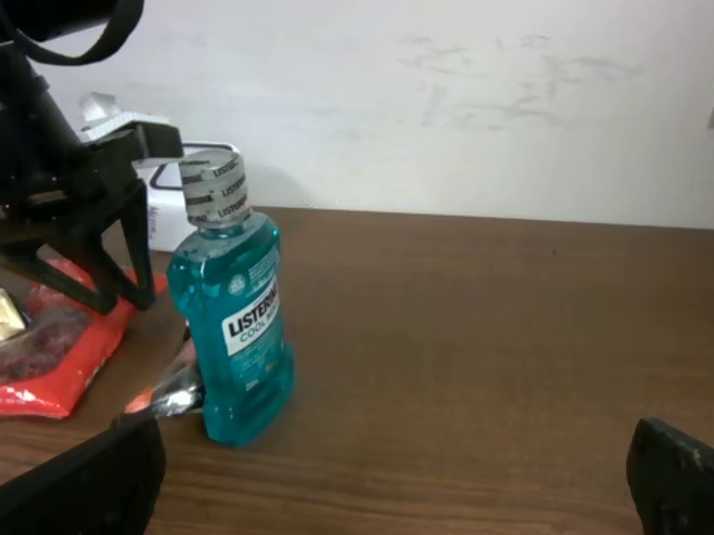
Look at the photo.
How far does the camera sit from point (377, 495)? [meters] The photo places point (377, 495) at a depth of 0.273 m.
what is distance between point (653, 479) and point (377, 495)
[meters] From point (653, 479) to point (377, 495) it is 0.216 m.
Which is farther from the spot the photo was taken from, point (55, 451) or point (451, 155)? Between point (55, 451) and point (451, 155), the one lying at greater depth is point (451, 155).
How far back from the lens is point (414, 167)? [meters] The depth of point (414, 167) is 0.607 m.
Figure out the depth difference between point (23, 216) and the closer point (653, 479)
[meters] The depth of point (23, 216) minus the depth of point (653, 479) comes out to 0.177 m.
